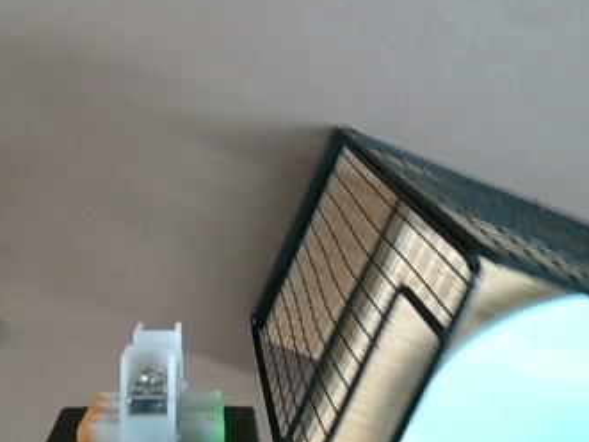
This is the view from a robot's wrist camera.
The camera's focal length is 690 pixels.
- is the surface at (504, 77) closer than 200 millimetres to the camera
A) No B) Yes
- A
- So is the terminal block located at (153, 412) further from the camera than 340 millimetres, would you say?
A) Yes B) No
- B
- farther from camera: the surface at (134, 234) or the surface at (314, 391)?
A) the surface at (314, 391) B) the surface at (134, 234)
- B
- Estimate the extra distance from the camera to the surface at (191, 155) compared with the surface at (374, 232).
A) 161 millimetres B) 109 millimetres C) 349 millimetres D) 237 millimetres
- B
- Need depth of the surface at (330, 432) from the camera.
A) 321 millimetres B) 145 millimetres C) 98 millimetres D) 216 millimetres
- A
- What's the distance from my viewpoint to the surface at (48, 266)?
A) 60 millimetres B) 239 millimetres C) 120 millimetres D) 477 millimetres
- D
- how far between the surface at (134, 234) and the terminal block located at (153, 412)
A) 353 millimetres B) 726 millimetres
- A
